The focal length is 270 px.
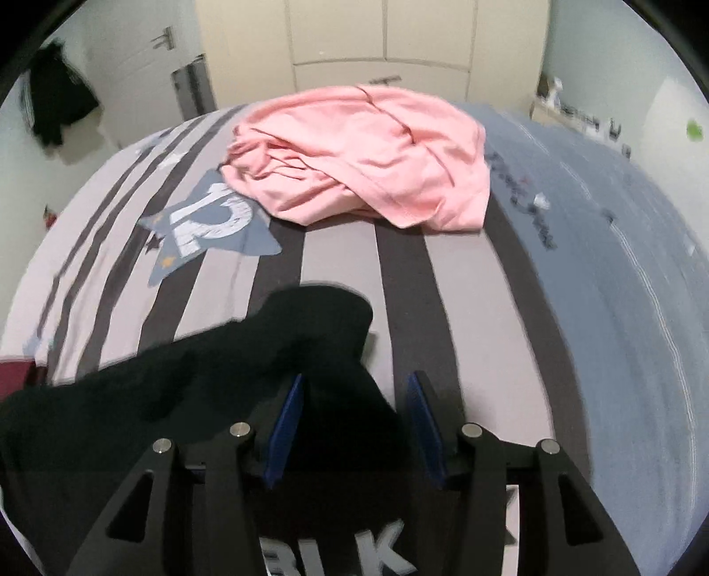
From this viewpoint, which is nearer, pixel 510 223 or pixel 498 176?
pixel 510 223

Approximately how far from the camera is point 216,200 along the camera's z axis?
274mm

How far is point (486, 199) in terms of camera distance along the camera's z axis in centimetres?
22.3

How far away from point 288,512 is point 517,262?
0.252 metres

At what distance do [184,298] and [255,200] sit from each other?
0.134 meters

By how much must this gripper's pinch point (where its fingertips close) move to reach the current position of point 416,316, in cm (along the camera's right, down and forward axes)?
(4.1, -3.0, 5.3)

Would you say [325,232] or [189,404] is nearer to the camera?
[189,404]

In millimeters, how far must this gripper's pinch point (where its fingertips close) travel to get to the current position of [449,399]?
62

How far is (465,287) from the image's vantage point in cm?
19.5

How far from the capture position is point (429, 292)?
19.3 cm

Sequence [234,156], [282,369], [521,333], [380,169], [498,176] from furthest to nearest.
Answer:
[498,176]
[234,156]
[380,169]
[521,333]
[282,369]

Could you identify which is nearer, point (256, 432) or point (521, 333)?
point (256, 432)

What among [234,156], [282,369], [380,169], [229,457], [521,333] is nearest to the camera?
[229,457]

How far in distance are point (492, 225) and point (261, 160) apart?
9.47 inches

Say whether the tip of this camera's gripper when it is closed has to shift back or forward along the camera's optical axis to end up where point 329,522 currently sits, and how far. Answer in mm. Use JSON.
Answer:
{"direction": "back", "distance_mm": 22}

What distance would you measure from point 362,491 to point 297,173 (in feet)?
0.828

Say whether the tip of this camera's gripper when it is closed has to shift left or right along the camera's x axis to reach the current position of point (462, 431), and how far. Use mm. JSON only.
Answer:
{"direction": "right", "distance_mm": 32}

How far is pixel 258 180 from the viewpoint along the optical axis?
0.246m

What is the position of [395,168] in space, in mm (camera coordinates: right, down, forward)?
(35, -120, 213)

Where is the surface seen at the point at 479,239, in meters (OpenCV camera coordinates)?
(0.113, -0.062, 0.225)

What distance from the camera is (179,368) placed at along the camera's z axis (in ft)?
0.454

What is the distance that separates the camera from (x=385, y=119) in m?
0.233

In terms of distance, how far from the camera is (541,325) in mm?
177

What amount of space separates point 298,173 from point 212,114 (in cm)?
55.9

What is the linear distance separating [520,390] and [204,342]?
202 mm

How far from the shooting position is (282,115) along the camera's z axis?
0.252 metres

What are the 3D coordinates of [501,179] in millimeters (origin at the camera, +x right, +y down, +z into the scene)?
(192, -167, 291)
